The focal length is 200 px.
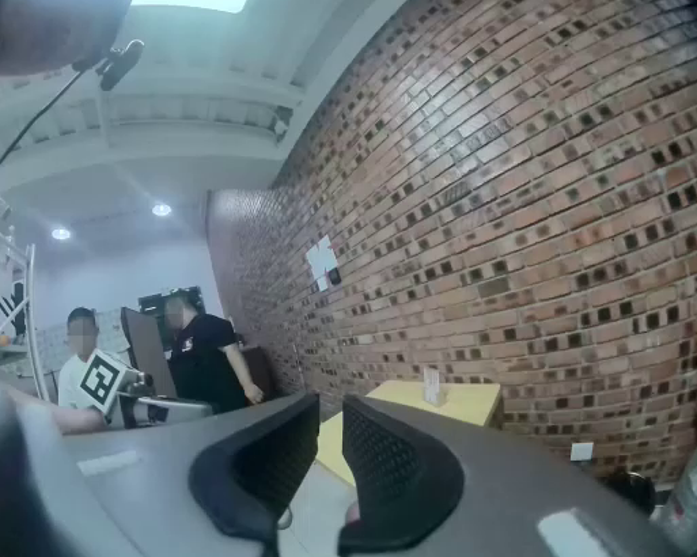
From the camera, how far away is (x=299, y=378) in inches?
80.36

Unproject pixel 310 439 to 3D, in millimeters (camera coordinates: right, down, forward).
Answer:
(-18, 80, 84)

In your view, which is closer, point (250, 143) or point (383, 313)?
point (383, 313)

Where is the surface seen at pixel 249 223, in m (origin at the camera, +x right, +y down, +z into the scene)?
(-1.226, -0.706, 2.366)

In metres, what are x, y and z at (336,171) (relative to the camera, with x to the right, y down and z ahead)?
(-0.064, -0.622, 1.132)

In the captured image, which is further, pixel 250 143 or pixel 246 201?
pixel 246 201

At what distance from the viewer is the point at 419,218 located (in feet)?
2.730

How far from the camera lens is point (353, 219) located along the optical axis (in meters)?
1.099

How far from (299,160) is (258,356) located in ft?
8.639

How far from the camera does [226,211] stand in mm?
3210

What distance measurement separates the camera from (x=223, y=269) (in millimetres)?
4199

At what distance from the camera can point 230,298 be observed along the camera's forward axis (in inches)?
162.42

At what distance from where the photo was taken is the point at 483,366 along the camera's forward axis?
70.4cm

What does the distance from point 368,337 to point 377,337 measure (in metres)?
0.061

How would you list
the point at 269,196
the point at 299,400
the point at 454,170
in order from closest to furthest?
the point at 299,400, the point at 454,170, the point at 269,196

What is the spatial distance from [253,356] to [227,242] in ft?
7.170

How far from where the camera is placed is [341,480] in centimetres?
45.2

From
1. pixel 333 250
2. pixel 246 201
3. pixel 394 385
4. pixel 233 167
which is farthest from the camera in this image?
pixel 246 201

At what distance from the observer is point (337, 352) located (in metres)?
1.420

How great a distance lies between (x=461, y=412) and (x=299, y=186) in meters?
1.606

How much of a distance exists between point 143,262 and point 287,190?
5.437m

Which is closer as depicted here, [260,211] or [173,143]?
[173,143]

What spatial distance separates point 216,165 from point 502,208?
1.793 meters
